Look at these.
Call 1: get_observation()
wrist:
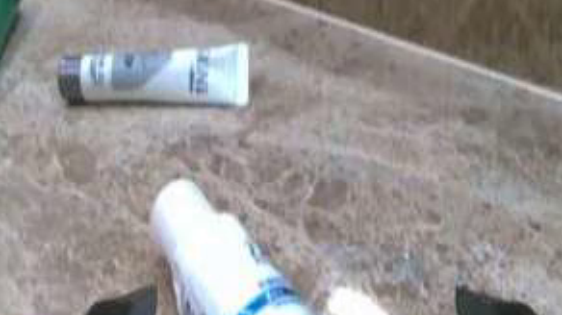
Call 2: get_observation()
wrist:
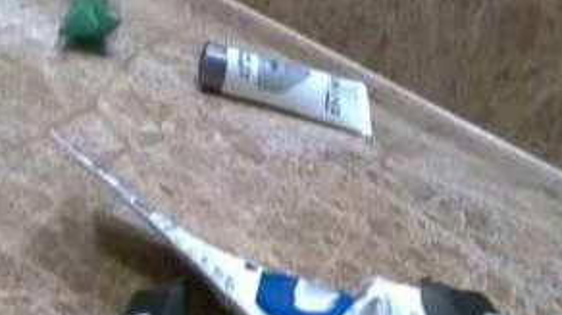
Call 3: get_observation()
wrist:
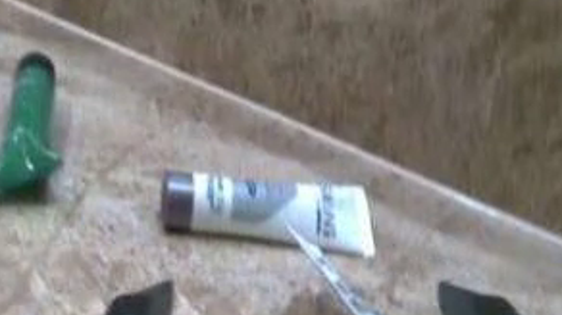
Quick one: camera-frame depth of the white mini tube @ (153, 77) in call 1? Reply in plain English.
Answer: From the lens, the white mini tube @ (153, 77) in call 1 is about 0.378m away.
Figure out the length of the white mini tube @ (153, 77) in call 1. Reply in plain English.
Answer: Tip to tip, the white mini tube @ (153, 77) in call 1 measures about 0.115m.
